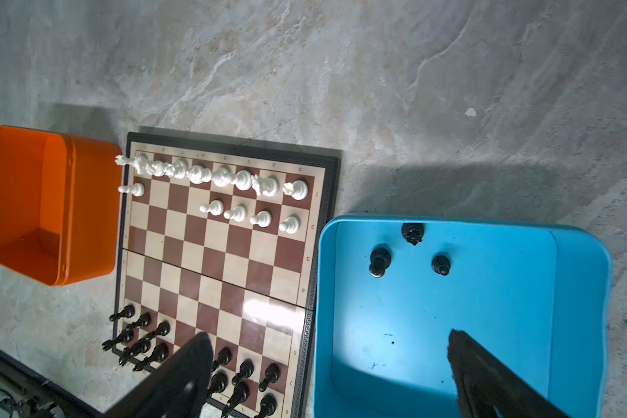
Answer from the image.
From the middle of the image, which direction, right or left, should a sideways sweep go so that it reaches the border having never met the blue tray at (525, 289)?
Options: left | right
left

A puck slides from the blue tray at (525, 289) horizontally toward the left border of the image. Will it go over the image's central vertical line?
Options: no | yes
yes

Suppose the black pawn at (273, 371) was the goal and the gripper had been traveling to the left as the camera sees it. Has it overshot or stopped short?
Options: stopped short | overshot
stopped short

